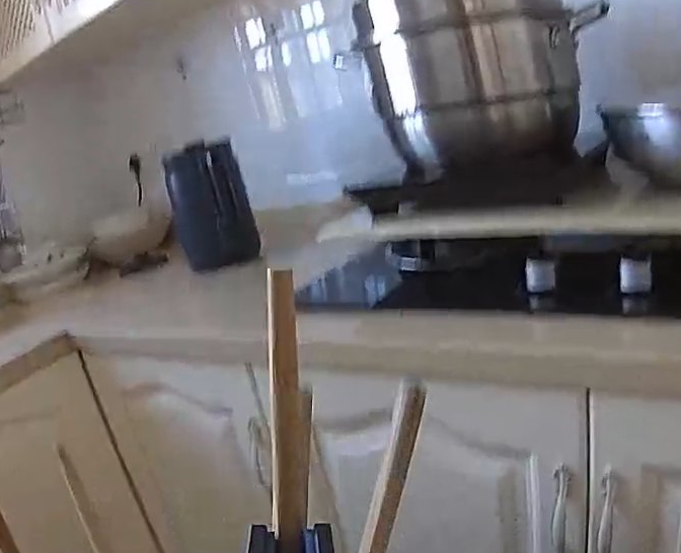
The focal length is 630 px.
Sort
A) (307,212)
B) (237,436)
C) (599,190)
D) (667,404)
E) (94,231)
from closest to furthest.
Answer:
(667,404), (599,190), (237,436), (307,212), (94,231)

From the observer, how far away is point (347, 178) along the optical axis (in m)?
1.320

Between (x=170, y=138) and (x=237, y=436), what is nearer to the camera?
(x=237, y=436)

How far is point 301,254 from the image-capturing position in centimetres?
106.3

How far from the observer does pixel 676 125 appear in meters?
0.550

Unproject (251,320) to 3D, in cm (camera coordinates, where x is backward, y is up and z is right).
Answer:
(-77.0, -5.4, -11.0)

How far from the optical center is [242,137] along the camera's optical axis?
1430 mm

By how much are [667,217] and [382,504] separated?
50.8 cm

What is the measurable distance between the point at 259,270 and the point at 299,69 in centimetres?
50.6

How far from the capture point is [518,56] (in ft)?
2.225

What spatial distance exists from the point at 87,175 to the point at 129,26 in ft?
1.664

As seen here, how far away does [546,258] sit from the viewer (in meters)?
0.623

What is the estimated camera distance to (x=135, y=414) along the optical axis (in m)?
0.962

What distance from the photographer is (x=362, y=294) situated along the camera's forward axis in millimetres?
769

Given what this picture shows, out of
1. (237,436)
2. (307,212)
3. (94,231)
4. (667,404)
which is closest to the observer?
(667,404)

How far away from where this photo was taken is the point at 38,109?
1.491m

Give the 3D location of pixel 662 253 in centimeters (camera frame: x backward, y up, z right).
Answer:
(-68.2, 4.1, 38.5)

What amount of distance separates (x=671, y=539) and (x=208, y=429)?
0.628 meters

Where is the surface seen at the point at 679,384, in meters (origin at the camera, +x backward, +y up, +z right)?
(-0.453, -0.077, 0.279)

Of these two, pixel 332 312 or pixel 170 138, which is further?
pixel 170 138

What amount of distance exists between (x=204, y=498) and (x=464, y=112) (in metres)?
0.703

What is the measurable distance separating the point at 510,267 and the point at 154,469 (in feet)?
2.219

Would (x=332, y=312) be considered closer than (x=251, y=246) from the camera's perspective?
Yes
